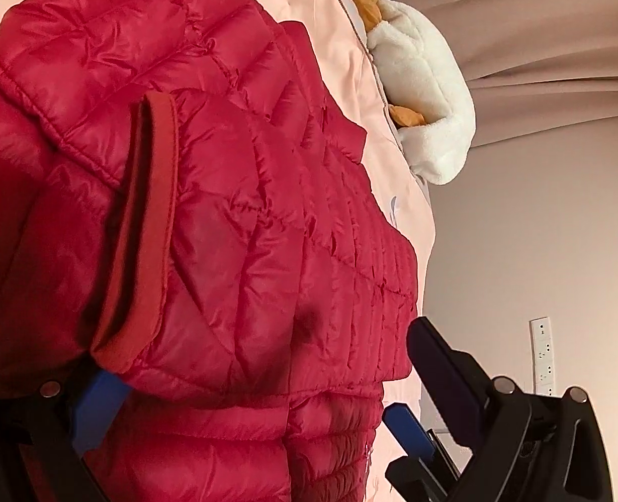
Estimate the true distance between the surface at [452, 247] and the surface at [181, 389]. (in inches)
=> 53.1 inches
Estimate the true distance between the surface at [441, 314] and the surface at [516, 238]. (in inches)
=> 18.3 inches
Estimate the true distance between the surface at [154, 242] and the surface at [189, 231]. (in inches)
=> 0.5 inches
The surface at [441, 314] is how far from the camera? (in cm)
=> 114.9 centimeters
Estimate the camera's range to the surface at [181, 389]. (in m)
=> 0.085 meters
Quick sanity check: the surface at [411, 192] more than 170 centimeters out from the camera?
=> no
